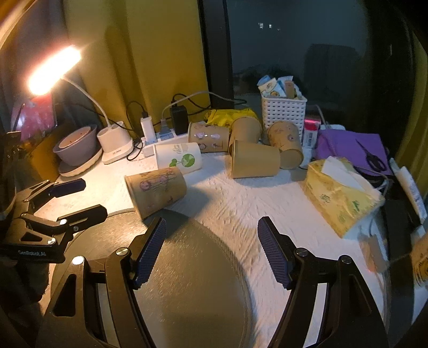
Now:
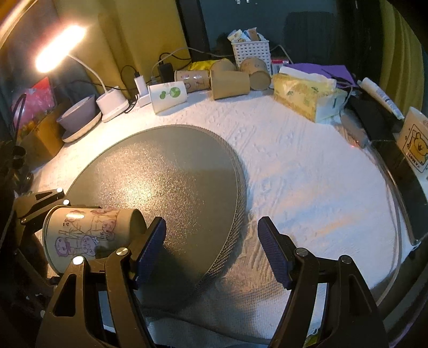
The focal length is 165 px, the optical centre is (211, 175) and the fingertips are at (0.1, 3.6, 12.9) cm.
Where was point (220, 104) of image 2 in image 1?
[240, 189]
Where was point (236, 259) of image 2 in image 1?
out of view
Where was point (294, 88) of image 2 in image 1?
[333, 196]
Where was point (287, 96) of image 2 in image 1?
[322, 200]
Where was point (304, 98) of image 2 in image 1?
[341, 213]
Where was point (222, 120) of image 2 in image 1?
[240, 222]
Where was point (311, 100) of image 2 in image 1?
[347, 221]
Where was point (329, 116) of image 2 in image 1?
[358, 225]
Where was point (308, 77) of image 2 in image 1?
[350, 182]
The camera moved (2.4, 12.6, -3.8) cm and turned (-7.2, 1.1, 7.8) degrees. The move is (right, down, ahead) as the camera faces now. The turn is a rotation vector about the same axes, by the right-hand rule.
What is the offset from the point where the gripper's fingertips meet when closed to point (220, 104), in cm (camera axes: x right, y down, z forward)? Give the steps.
Match in image 1: (240, 189)
Lens distortion: too large to triangulate
Depth by eye ≈ 31.3 cm
Right of the camera ≈ 1.9 cm
Down from the camera ≈ -14.4 cm
Offset = (right, down, depth) - fingertips = (1.9, -14.4, 31.3) - (0.1, 3.6, 12.9) = (1.8, -18.0, 18.4) cm
Between the fingers? no
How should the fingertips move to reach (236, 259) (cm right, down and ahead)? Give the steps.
Match in image 1: out of view, so can't triangulate
Depth by eye ≈ 12.2 cm
Right of the camera ≈ 2.1 cm
Down from the camera ≈ 6.9 cm
Offset = (right, down, depth) - fingertips = (2.1, 6.9, 12.2) - (0.1, 3.6, 12.9) = (2.0, 3.3, -0.7) cm
Between the fingers? no
